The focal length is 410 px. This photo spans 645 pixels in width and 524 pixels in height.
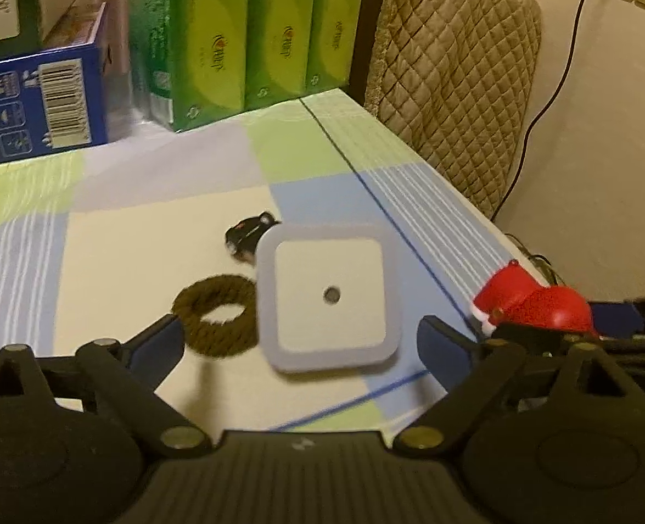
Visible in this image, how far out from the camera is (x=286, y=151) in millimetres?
333

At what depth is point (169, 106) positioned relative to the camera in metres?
0.32

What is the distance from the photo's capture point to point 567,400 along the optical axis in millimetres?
66

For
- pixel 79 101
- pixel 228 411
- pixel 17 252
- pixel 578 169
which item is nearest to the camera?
pixel 228 411

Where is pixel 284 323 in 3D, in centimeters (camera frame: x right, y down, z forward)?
(-1.6, 2.6, 17.3)

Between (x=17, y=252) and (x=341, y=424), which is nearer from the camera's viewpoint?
(x=341, y=424)

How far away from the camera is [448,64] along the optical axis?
1.801 ft

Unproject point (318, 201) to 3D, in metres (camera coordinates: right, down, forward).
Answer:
(-0.003, -0.043, 0.290)

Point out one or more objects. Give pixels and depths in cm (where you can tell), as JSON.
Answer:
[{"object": "white square night light", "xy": [326, 296], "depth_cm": 17.9}, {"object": "bench", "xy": [38, 257], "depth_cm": 20.7}, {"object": "quilted chair", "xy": [455, 65], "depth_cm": 57.1}, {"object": "brown braided ring", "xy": [218, 321]}]

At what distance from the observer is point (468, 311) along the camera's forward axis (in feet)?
0.78

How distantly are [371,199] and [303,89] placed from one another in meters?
0.19

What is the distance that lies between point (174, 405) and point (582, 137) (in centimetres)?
77.5

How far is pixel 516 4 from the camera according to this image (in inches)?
21.43

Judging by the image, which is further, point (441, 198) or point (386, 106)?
point (386, 106)

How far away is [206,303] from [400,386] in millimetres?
105

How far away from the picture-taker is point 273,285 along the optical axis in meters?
0.17

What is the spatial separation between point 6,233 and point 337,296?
0.721 ft

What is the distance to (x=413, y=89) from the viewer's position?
0.55 m
